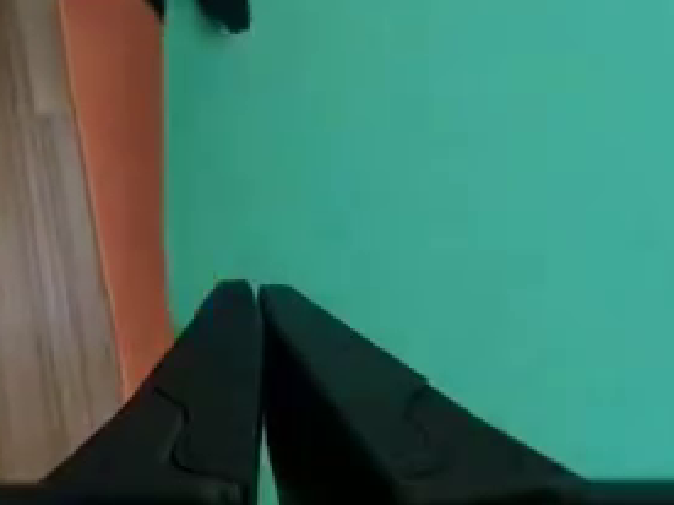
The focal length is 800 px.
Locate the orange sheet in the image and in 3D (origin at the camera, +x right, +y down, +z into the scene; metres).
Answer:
(116,158), at (-0.046, -0.020, 0.161)

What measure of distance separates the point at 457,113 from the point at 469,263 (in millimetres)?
36

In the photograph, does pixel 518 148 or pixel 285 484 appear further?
pixel 518 148

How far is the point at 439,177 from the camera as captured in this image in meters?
0.192

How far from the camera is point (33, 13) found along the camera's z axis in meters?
0.161

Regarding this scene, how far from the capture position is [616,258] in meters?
0.206

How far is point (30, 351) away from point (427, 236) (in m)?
0.091

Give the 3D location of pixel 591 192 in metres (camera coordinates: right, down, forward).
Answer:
(0.061, -0.015, 0.207)

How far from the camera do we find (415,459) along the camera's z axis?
0.210 ft

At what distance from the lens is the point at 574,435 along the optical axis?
0.190 m

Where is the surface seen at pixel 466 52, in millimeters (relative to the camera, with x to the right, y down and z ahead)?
(31, -50, 202)

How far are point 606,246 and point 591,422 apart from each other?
4.2 cm

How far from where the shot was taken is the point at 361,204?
0.599ft

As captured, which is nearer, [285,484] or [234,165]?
[285,484]

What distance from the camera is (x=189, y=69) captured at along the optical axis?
0.169 meters

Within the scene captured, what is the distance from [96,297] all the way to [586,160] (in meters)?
0.126

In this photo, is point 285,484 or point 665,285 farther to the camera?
point 665,285

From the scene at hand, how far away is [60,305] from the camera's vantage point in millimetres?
148
